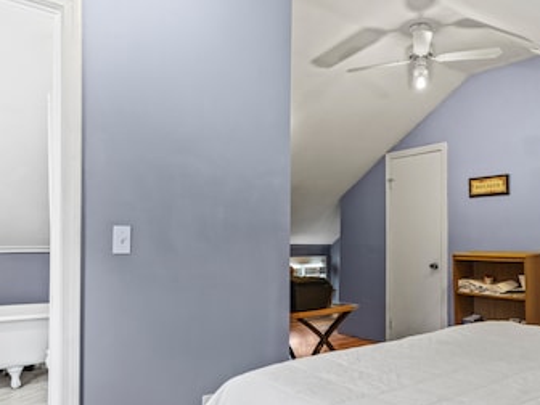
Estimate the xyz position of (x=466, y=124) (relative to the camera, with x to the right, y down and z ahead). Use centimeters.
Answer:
(188, -73, 461)

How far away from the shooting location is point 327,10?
10.5 feet

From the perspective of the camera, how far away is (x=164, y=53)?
2.26m

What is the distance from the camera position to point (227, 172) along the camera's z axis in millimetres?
2416

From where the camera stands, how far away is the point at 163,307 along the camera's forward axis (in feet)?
7.15

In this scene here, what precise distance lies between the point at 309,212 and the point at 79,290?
4019 mm

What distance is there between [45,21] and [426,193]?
3569 millimetres

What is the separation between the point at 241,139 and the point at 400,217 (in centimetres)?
310

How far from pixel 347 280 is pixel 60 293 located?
13.9ft

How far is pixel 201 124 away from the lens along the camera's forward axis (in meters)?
2.35

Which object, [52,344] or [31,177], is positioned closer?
[52,344]

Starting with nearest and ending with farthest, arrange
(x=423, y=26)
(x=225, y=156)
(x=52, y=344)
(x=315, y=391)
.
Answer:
1. (x=315, y=391)
2. (x=52, y=344)
3. (x=225, y=156)
4. (x=423, y=26)

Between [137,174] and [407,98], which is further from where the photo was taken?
[407,98]

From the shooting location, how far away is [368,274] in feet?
18.0

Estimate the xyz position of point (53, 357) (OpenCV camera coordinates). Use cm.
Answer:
(-85, 62, 197)

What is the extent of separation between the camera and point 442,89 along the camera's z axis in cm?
466

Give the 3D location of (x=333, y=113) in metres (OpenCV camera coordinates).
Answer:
(0.57, -0.78, 4.39)

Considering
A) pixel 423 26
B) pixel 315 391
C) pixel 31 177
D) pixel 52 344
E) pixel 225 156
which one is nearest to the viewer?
pixel 315 391

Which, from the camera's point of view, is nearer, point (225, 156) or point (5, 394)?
point (225, 156)

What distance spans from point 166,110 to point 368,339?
13.3 feet

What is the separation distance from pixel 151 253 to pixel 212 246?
11.8 inches

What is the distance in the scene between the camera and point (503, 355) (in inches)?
72.6

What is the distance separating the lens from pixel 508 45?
388 cm
